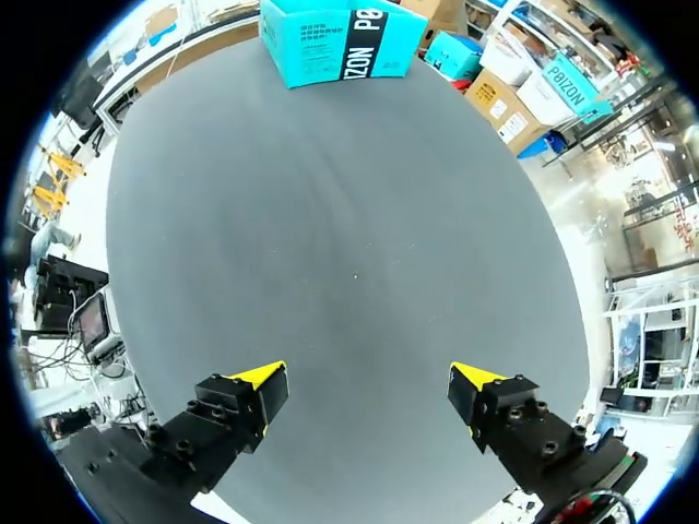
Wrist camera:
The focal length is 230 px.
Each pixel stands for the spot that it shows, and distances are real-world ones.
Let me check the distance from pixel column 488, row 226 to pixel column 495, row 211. about 3.4 cm
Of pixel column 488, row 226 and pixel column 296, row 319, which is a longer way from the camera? pixel column 488, row 226
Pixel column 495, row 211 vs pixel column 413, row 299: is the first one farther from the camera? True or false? true
